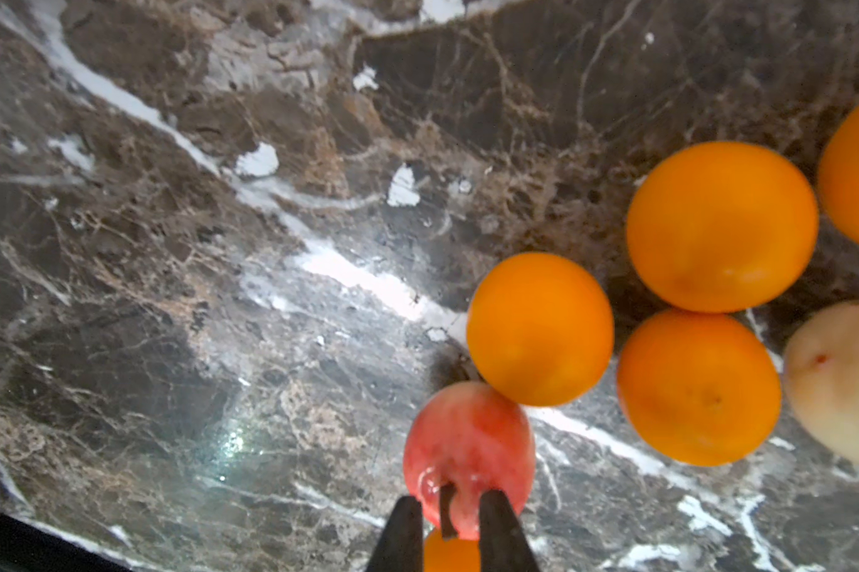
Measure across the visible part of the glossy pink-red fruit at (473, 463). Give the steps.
Physical size ~ 3.2 cm
Endpoints: (413, 423), (526, 498)
Size in the image = sqrt((526 - 413)**2 + (498 - 423)**2) = 136 px
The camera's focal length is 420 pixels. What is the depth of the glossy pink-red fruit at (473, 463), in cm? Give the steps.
Distance = focal length * physical size / size in the image = 420 * 3.2 / 136 = 9.9 cm
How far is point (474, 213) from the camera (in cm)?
10.9
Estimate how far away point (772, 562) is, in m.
0.136
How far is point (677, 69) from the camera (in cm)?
9.3
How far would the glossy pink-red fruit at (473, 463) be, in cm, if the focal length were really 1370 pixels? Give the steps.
Distance = focal length * physical size / size in the image = 1370 * 3.2 / 136 = 32.2 cm
